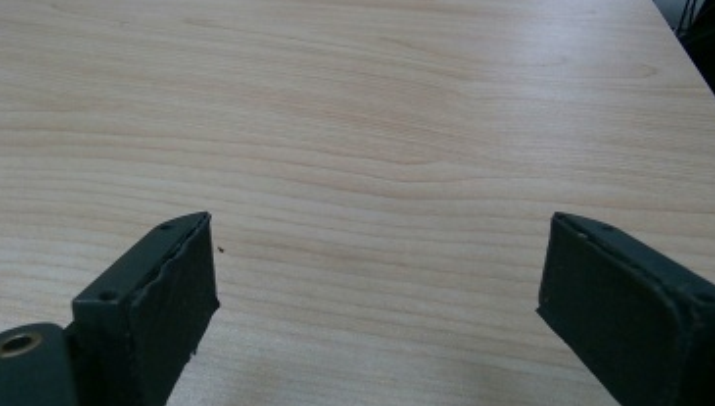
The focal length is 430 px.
Operator: how far away is pixel x=345, y=30 from the camera in this shot
1. 23.8 centimetres
2. 56.1 centimetres
3. 36.5 centimetres
4. 86.0 centimetres
Robot: 1. 23.8 centimetres
Operator: Roughly how much farther back than pixel x=65, y=195 is pixel x=136, y=106?
1. 2.1 centimetres
2. 3.6 centimetres
Robot: 2. 3.6 centimetres
Operator: What's the depth of pixel x=281, y=189 in this frame?
1. 15.6 centimetres
2. 24.7 centimetres
3. 39.0 centimetres
Robot: 1. 15.6 centimetres
